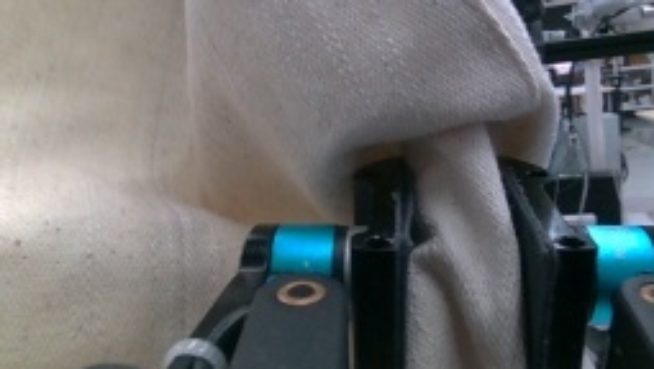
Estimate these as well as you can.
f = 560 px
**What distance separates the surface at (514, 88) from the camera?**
0.090 m

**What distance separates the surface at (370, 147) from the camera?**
0.097 m

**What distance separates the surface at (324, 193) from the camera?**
0.104 m

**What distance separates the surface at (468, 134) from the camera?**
0.091 m

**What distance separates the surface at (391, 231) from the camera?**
0.082 m

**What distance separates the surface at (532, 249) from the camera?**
0.080 m

